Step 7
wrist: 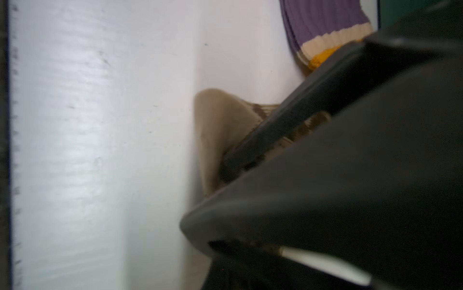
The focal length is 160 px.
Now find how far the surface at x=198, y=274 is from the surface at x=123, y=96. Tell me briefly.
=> Just about 107 millimeters.
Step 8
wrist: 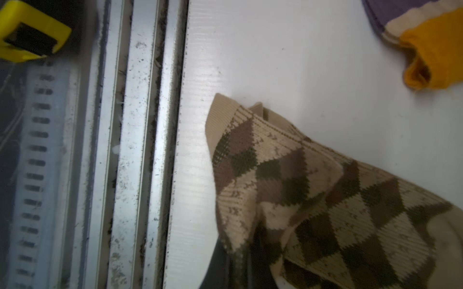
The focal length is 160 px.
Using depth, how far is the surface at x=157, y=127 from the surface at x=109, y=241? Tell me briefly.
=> Around 95 millimeters.
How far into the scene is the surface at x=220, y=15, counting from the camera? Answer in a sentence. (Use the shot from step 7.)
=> It's roughly 97 millimeters from the lens.
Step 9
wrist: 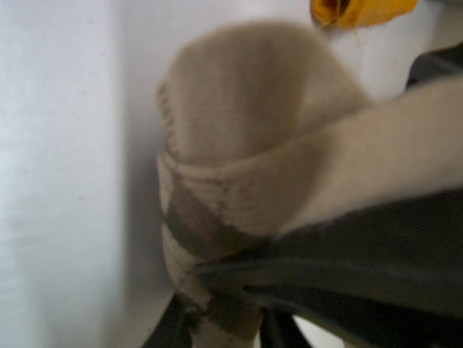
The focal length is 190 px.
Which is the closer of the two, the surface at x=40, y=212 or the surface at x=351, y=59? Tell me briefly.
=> the surface at x=40, y=212
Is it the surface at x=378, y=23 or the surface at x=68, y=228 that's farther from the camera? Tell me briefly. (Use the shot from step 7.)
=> Looks like the surface at x=378, y=23.
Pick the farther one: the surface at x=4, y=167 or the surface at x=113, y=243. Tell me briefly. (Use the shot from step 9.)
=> Farther: the surface at x=113, y=243
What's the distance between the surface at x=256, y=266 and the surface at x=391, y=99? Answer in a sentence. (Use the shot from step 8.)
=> I get 135 millimeters.
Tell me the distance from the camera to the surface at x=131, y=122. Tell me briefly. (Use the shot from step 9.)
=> 61 millimeters.
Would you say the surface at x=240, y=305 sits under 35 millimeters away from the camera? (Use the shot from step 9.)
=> No
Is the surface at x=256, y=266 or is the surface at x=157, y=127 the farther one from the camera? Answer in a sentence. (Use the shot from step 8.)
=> The surface at x=157, y=127, it's more distant.
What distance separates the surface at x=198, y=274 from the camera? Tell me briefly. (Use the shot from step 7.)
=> Estimated at 103 millimeters.
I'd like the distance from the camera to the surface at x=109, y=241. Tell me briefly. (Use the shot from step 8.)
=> Maybe 131 millimeters.
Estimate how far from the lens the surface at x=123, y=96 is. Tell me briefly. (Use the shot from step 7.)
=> Looks like 79 millimeters.
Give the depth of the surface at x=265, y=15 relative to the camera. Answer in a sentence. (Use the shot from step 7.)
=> I'd estimate 110 millimeters.
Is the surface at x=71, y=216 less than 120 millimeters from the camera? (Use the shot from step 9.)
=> Yes
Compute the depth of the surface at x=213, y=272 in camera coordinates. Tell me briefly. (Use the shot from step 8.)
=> Somewhere near 62 millimeters.
